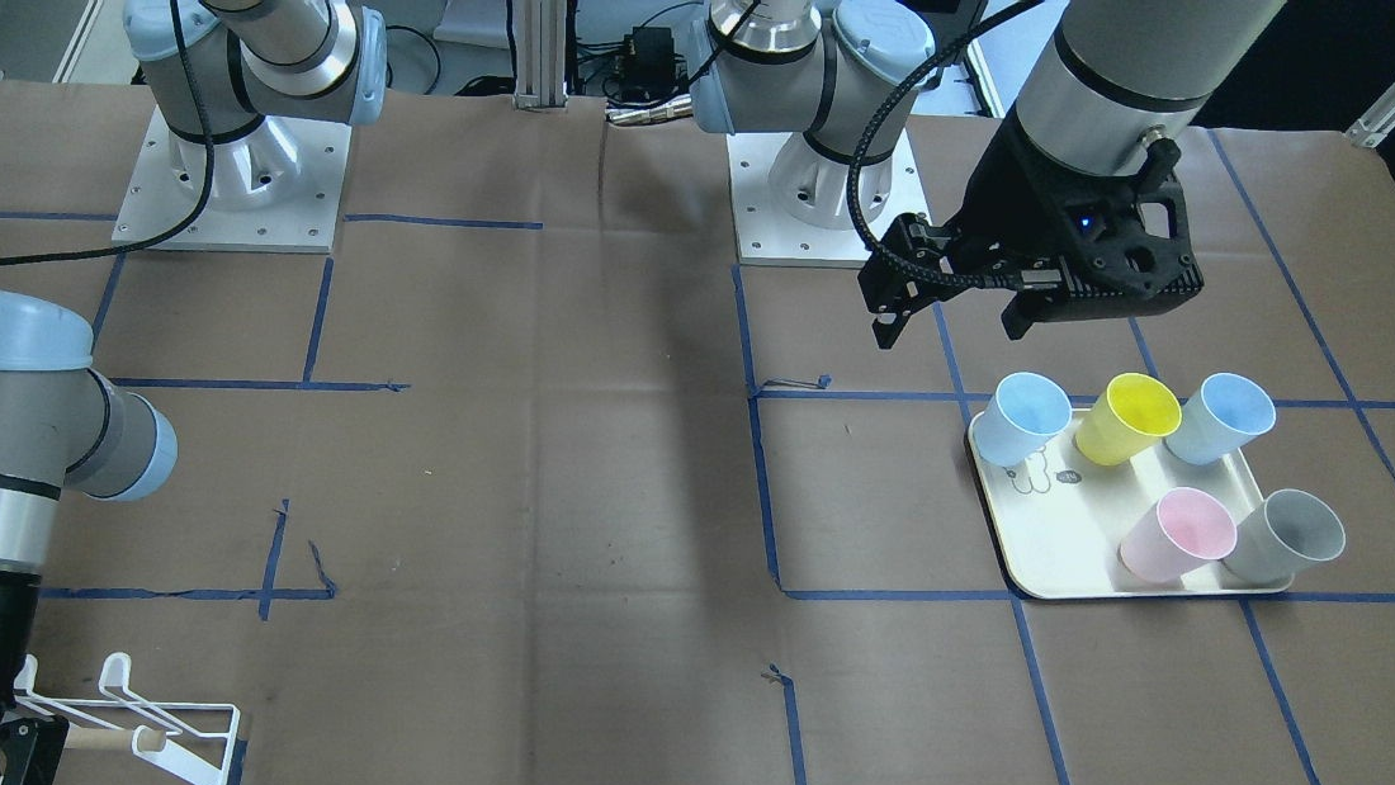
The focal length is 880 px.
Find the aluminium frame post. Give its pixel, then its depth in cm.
(539, 25), 109.0 cm
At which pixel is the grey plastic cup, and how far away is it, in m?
(1287, 533), 0.879 m
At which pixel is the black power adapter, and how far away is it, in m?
(648, 50), 2.235 m
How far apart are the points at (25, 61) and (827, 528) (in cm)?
267.2
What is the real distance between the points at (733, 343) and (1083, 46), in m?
0.64
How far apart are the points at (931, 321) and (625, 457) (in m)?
0.41
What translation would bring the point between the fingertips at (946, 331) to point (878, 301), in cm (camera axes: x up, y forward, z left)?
0.9, -6.2, 6.5
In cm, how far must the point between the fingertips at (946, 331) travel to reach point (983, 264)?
9.1
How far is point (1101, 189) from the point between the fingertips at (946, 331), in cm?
17.2
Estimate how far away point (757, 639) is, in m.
0.84
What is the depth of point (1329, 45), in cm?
188.2
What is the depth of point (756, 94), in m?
0.93
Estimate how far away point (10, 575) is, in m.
0.49
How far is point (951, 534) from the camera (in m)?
0.91
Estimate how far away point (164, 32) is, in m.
0.88
